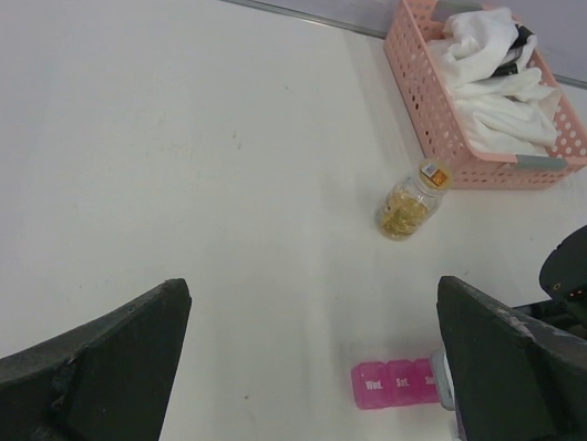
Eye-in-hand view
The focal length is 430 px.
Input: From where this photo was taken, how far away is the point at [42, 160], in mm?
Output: about 423 millimetres
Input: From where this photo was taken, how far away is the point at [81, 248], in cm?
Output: about 39 centimetres
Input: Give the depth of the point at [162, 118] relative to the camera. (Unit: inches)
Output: about 19 inches
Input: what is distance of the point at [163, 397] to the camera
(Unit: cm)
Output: about 12 centimetres
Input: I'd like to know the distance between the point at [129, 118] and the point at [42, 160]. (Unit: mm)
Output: about 96 millimetres
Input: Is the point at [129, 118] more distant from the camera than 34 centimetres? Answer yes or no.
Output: yes
